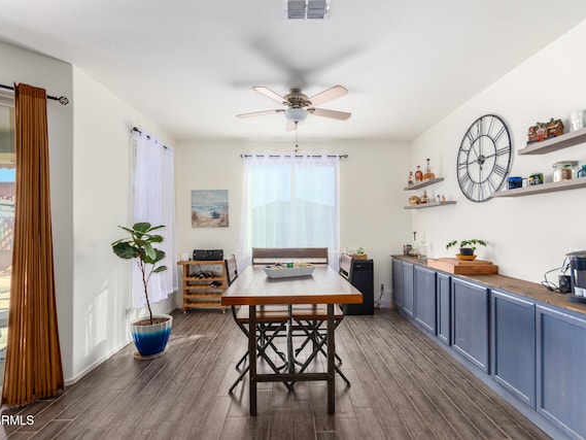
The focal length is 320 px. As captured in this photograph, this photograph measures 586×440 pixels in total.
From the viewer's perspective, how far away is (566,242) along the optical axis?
7.38ft

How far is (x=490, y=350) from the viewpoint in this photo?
250 cm

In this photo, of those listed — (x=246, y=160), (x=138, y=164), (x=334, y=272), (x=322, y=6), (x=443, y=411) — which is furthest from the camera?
(x=246, y=160)

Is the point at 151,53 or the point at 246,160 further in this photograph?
the point at 246,160

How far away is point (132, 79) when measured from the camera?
2948 millimetres

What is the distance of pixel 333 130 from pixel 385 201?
1.46 m

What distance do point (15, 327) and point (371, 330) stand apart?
134 inches

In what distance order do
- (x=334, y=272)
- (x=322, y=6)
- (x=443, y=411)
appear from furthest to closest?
(x=334, y=272) > (x=443, y=411) > (x=322, y=6)

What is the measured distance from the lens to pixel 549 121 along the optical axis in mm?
2396

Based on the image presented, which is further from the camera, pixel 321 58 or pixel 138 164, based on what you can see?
pixel 138 164

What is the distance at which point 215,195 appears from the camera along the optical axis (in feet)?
16.5

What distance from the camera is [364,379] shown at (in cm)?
264

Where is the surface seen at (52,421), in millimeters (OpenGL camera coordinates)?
(-1597, -1337, -2095)

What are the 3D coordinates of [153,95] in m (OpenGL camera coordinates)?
(-1.45, 1.30, -3.30)

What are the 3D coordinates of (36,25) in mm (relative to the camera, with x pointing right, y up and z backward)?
(-1720, 1304, -2120)

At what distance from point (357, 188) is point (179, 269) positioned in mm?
3088

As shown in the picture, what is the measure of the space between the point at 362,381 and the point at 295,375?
0.67 metres

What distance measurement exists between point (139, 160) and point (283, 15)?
244cm

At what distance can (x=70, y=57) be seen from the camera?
2.53 m

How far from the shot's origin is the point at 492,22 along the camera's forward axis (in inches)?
83.4

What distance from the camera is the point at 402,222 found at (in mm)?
5121

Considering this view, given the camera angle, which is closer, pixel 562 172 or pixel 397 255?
pixel 562 172

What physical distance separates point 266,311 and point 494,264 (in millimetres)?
2168
